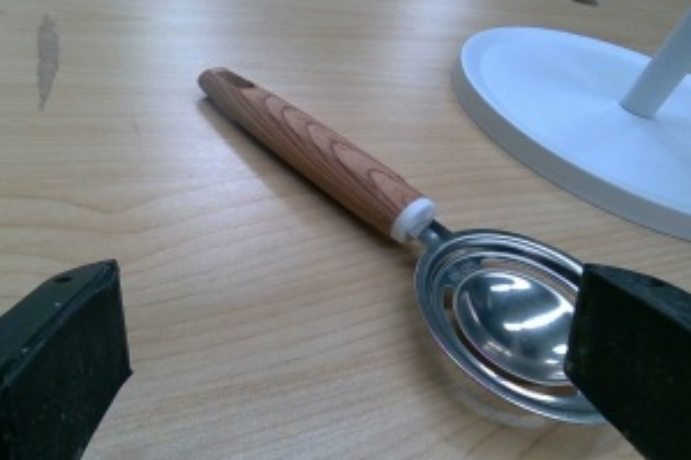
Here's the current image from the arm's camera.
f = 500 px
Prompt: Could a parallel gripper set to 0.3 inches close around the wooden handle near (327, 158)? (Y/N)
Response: N

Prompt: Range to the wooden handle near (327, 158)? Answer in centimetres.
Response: 18.3 centimetres

